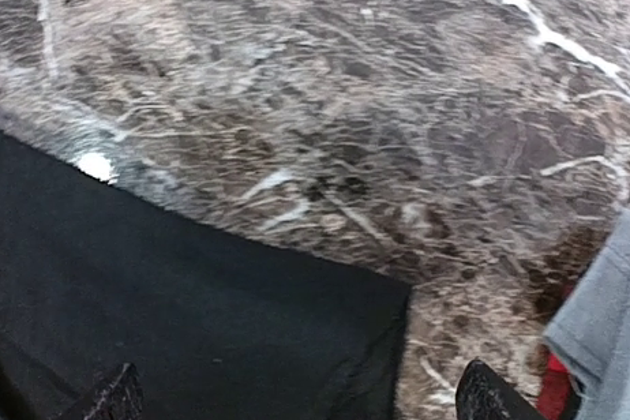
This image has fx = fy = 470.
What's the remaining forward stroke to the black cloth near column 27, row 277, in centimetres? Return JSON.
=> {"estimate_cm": 8.0}
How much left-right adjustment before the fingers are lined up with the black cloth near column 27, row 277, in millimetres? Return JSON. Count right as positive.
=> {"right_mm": -126}
